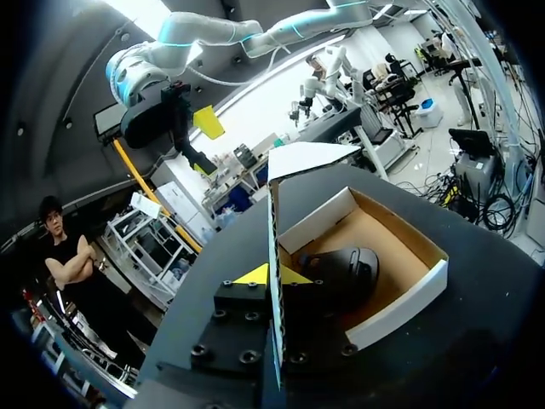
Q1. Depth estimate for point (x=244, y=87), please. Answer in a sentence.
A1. The z-distance from the camera to point (x=244, y=87) is 4047 mm.

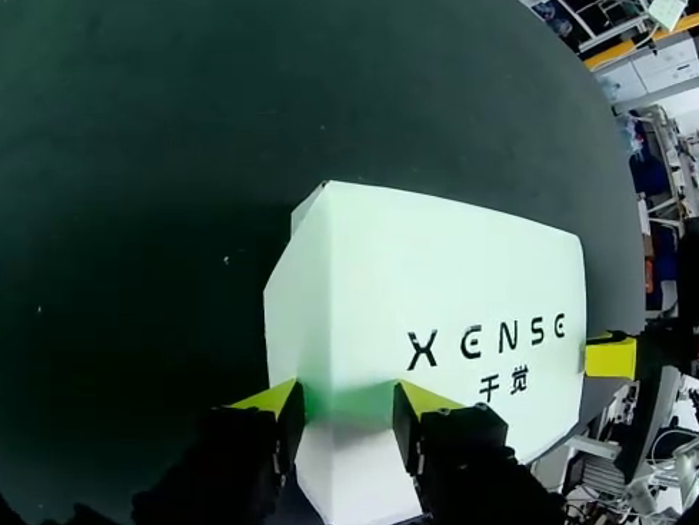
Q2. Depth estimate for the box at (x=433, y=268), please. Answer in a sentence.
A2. The z-distance from the camera to the box at (x=433, y=268) is 113 mm.

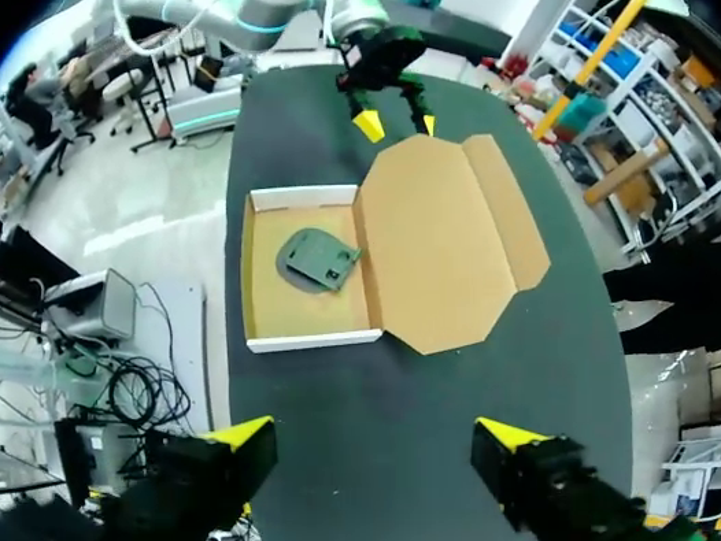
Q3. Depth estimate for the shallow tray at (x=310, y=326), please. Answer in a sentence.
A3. The z-distance from the camera to the shallow tray at (x=310, y=326) is 322 mm.

